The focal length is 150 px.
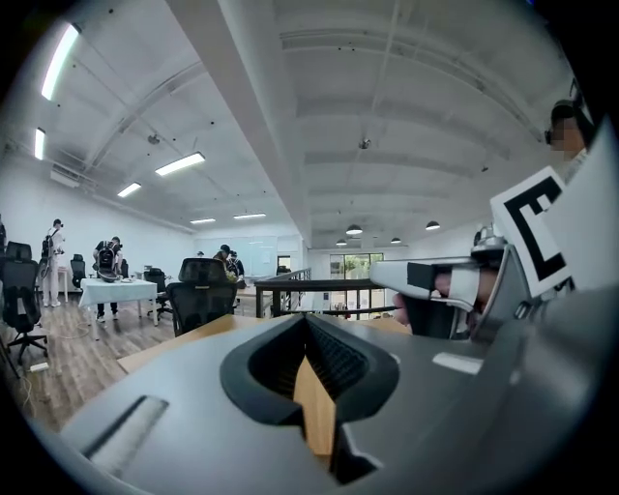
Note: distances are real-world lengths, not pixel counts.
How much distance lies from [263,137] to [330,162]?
2.995 m

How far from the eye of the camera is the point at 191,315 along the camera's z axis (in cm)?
90.7

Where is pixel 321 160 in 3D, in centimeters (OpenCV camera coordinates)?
(38.5, -221.6, 346.3)

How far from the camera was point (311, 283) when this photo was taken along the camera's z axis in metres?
1.088

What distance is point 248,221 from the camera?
5894 millimetres

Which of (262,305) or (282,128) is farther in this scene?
(282,128)

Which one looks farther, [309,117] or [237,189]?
[237,189]

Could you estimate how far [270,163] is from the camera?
1424mm

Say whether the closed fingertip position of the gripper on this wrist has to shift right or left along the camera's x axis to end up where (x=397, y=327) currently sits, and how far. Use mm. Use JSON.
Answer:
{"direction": "right", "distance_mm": 545}

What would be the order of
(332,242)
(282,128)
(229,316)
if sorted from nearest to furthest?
(229,316) < (282,128) < (332,242)

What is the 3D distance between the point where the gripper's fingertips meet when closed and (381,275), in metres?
0.077

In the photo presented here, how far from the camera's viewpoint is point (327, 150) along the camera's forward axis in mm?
3132

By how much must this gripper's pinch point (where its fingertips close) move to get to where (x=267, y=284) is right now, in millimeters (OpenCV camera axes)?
(-317, 258, 999)

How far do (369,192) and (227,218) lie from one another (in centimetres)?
577.7

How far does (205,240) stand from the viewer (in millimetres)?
5589

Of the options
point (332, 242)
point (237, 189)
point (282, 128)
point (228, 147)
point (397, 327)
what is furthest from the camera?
point (332, 242)

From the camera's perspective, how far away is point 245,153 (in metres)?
3.012

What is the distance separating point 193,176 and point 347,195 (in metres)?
5.098

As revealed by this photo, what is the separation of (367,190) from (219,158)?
15.265 feet

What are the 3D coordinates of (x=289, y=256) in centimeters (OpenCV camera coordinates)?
(-71.0, 47.4, 602.0)

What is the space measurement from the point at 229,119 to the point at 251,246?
453.1 cm

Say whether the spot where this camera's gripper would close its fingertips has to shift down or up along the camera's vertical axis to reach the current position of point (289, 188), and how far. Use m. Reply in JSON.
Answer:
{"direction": "up", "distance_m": 0.876}

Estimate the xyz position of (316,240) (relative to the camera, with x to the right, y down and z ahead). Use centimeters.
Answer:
(50.0, -25.5, 728.1)

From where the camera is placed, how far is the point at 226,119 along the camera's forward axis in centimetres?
199.9

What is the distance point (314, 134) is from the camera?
8.758ft

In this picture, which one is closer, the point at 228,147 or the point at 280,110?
the point at 280,110

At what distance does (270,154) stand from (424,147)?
3850 mm
